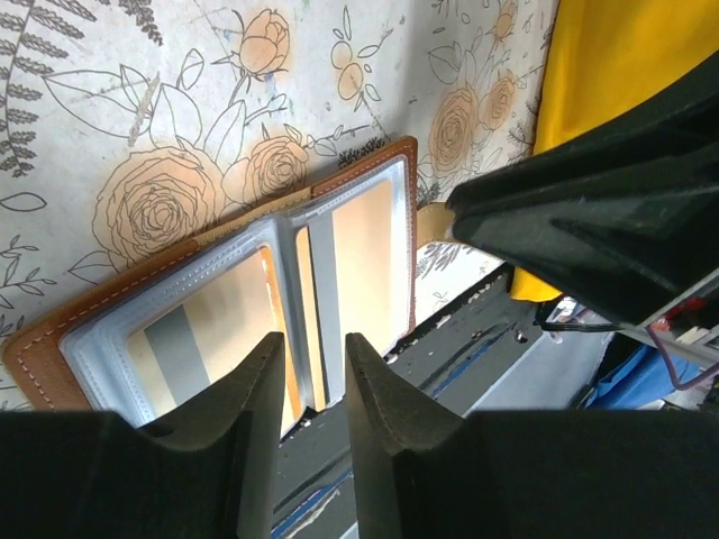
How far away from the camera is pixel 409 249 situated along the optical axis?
218 mm

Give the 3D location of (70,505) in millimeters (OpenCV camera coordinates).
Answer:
(-19, 15, 29)

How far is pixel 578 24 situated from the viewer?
260mm

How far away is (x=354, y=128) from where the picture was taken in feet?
0.585

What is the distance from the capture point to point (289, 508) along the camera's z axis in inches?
9.68

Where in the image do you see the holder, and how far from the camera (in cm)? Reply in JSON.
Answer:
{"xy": [37, 352], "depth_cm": 11.1}

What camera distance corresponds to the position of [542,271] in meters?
0.189

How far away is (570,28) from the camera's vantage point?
260 mm

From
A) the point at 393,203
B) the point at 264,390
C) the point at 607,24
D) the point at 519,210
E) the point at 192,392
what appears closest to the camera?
the point at 264,390

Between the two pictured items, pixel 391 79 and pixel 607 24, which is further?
pixel 607 24

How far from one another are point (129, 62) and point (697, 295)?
19.4 centimetres

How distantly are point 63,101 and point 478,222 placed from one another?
134mm

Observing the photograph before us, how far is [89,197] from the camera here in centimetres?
11.5

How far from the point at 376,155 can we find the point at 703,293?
0.124 metres

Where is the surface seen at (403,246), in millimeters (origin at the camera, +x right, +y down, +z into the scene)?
(19, -10, 214)

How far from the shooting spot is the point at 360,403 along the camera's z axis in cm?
10.0

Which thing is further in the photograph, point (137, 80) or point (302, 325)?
point (302, 325)

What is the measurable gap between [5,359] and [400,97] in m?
0.158
